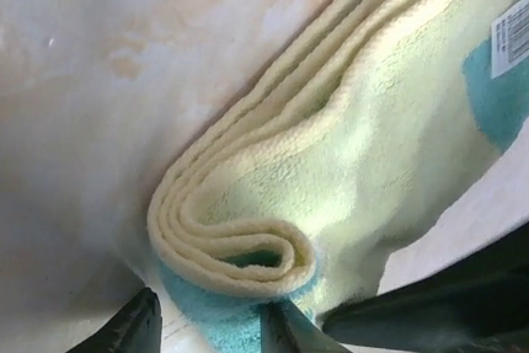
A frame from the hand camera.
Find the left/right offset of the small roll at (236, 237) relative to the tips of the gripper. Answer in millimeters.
Close to 7mm right.
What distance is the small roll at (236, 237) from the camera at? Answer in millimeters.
129mm or so.
